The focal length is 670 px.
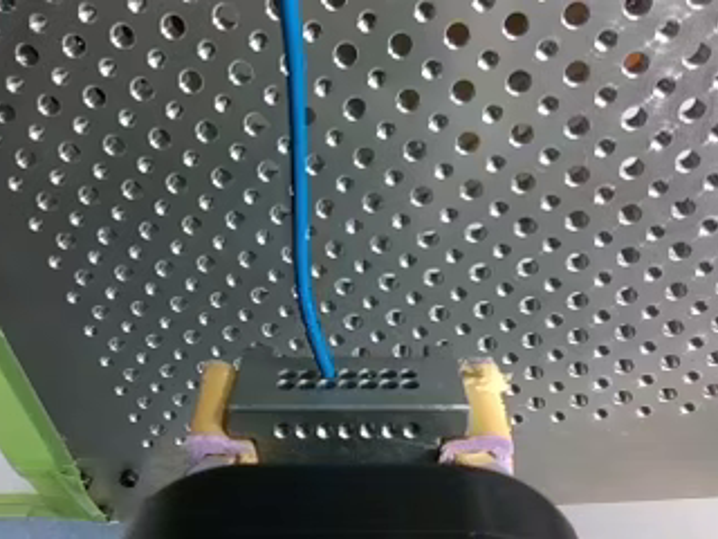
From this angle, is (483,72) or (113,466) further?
(113,466)

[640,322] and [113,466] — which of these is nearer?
[640,322]

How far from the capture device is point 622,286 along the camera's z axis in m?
0.292

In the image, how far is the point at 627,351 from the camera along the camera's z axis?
311mm

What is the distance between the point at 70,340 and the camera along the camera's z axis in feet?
1.093

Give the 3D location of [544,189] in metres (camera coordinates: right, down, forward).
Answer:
(0.073, -0.031, 0.270)

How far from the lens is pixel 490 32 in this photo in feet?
0.786

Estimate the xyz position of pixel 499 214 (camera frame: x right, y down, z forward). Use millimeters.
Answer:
(57, -22, 279)

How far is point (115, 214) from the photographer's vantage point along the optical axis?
292 millimetres

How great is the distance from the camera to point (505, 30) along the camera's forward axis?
0.785 ft

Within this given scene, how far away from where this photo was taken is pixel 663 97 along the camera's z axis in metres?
0.248

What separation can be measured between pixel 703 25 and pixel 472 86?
0.255ft

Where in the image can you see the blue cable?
(301, 169)

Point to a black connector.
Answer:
(346,409)

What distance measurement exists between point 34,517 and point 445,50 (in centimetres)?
36.7

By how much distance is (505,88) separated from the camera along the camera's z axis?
250 mm

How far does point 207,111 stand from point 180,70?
1.7 cm

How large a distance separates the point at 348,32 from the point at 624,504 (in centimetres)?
29.1

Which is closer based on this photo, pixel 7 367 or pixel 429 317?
pixel 429 317
